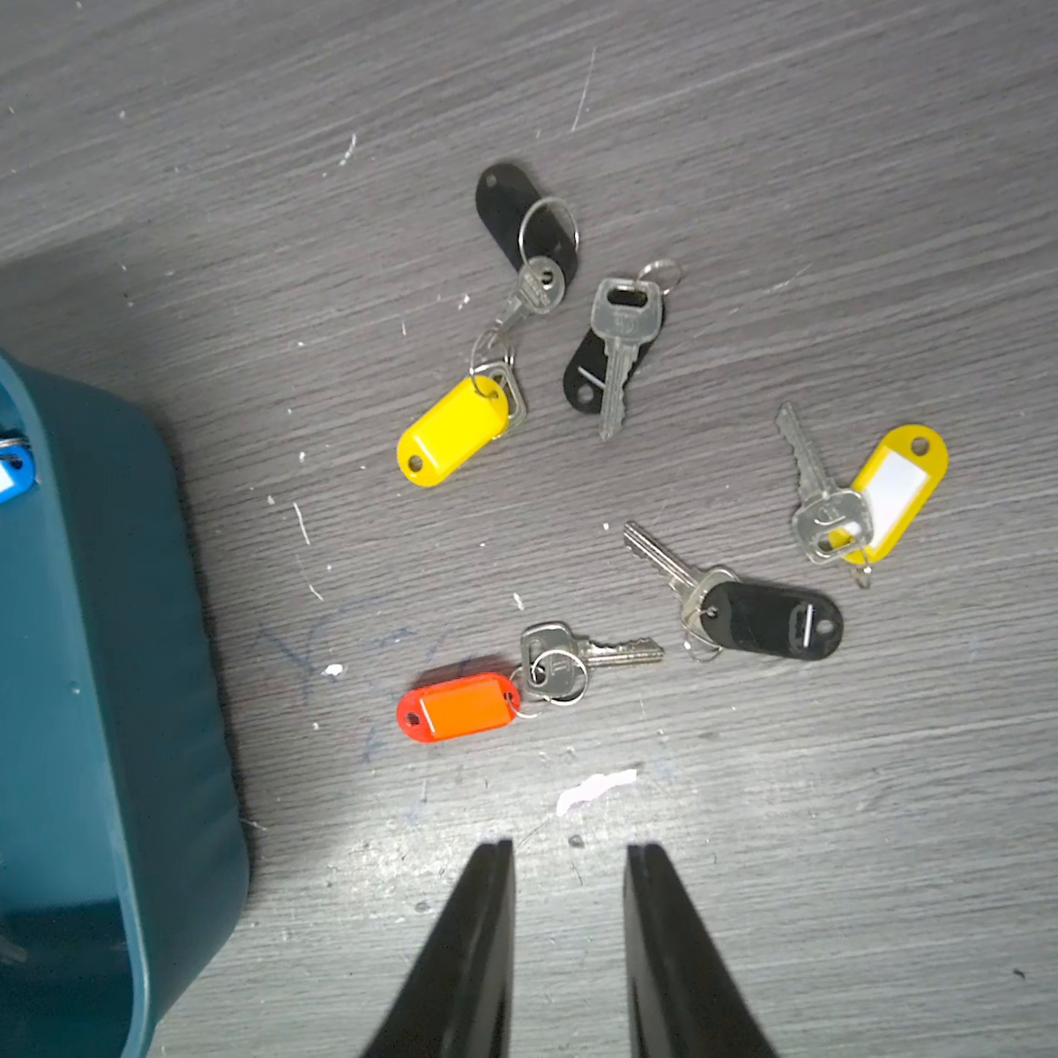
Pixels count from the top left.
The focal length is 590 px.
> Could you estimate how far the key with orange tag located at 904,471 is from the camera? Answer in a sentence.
It's about 0.202 m away.
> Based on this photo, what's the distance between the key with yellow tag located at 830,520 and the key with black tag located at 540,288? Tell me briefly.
Close to 0.131 m.
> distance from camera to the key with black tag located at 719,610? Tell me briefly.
Somewhere near 0.213 m.
